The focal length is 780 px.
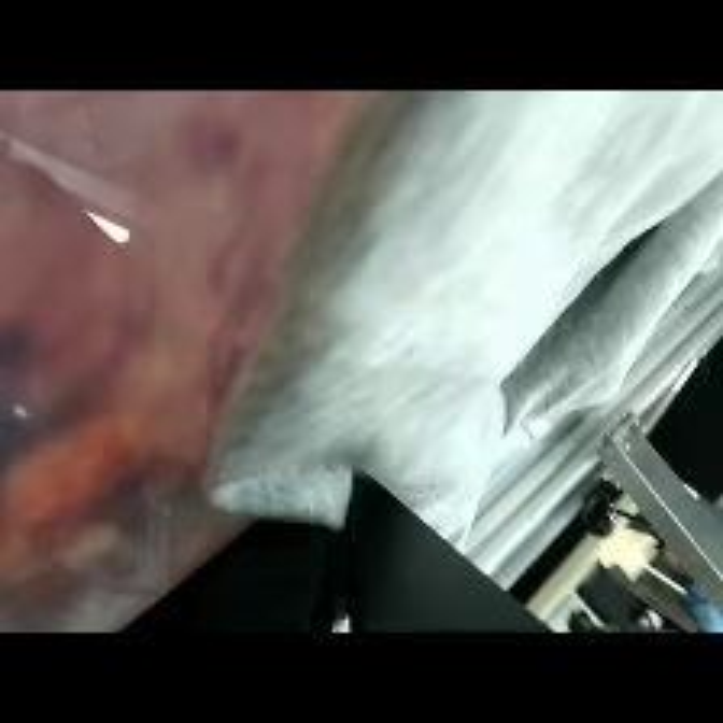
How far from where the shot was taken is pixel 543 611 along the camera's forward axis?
74.4 cm

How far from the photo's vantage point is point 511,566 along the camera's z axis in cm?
54.8

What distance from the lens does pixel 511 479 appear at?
417 millimetres

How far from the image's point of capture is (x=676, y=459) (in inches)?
23.74

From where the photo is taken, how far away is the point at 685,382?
56.6 centimetres

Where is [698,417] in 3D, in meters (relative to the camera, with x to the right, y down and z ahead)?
(0.270, 0.033, 0.579)

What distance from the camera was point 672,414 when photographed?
59.4 cm

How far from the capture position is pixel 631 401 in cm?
47.6

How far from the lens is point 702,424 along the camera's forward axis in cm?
57.9

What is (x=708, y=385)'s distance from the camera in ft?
1.86
